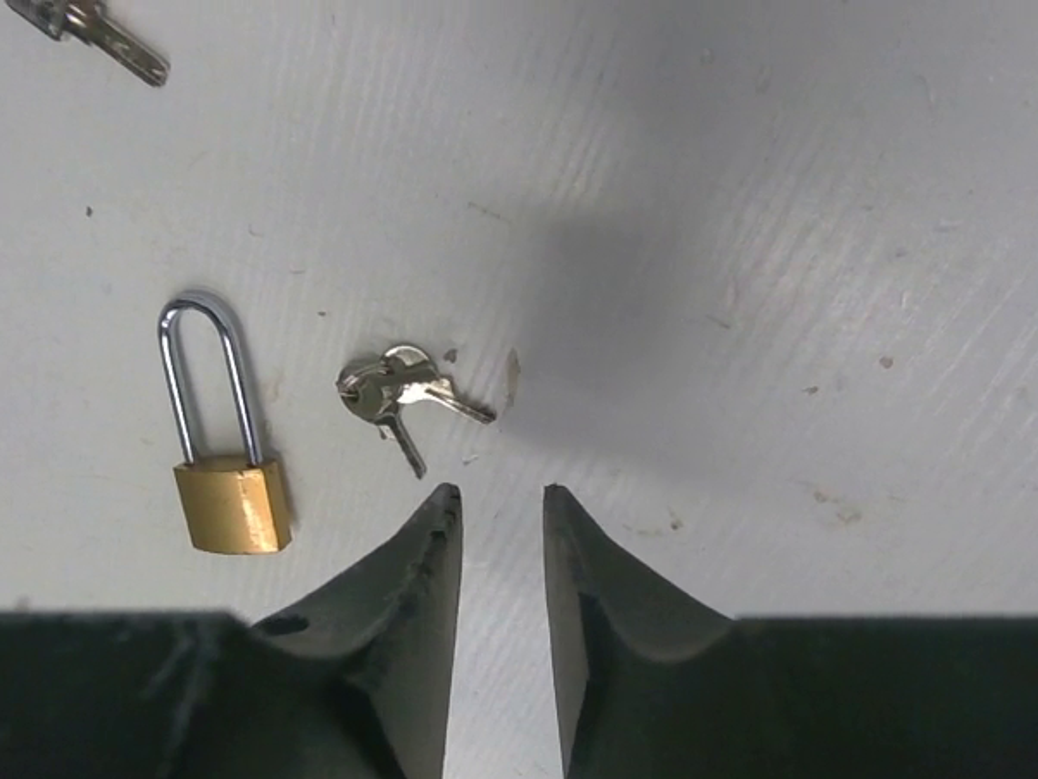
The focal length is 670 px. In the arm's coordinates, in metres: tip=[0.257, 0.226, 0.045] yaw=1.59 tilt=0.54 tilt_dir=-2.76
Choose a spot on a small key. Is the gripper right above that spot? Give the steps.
Small key: pixel (133, 56)
Going straight down, the gripper lands at: (526, 447)
Error right in the picture ≈ -0.092 m
Error up in the picture ≈ 0.092 m
Picture right, in the arm's axes = (cos(yaw), sin(yaw)) = (cos(1.59), sin(1.59)) = (-0.019, 1.000)
Picture up, in the arm's axes = (-sin(yaw), cos(yaw)) = (-1.000, -0.019)
Move = error right * picture right + error up * picture up = -0.092 * (-0.019, 1.000) + 0.092 * (-1.000, -0.019) = (-0.090, -0.094) m
New position = tip + move = (0.257, 0.226) + (-0.090, -0.094) = (0.167, 0.132) m
Distance to move = sqrt((-0.090)^2 + (-0.094)^2) = 0.130 m
Lined up (within 0.02 m)? 0.130 >= 0.02, so no
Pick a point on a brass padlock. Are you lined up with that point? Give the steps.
Brass padlock: pixel (233, 495)
Going straight down, the gripper lands at: (526, 447)
Error right in the picture ≈ -0.080 m
Error up in the picture ≈ -0.017 m
Picture right, in the arm's axes = (cos(yaw), sin(yaw)) = (cos(1.59), sin(1.59)) = (-0.019, 1.000)
Picture up, in the arm's axes = (-sin(yaw), cos(yaw)) = (-1.000, -0.019)
Move = error right * picture right + error up * picture up = -0.080 * (-0.019, 1.000) + (-0.017) * (-1.000, -0.019) = (0.019, -0.080) m
New position = tip + move = (0.257, 0.226) + (0.019, -0.080) = (0.276, 0.146) m
Distance to move = sqrt(0.019^2 + (-0.080)^2) = 0.082 m
Lined up (within 0.02 m)? 0.082 >= 0.02, so no
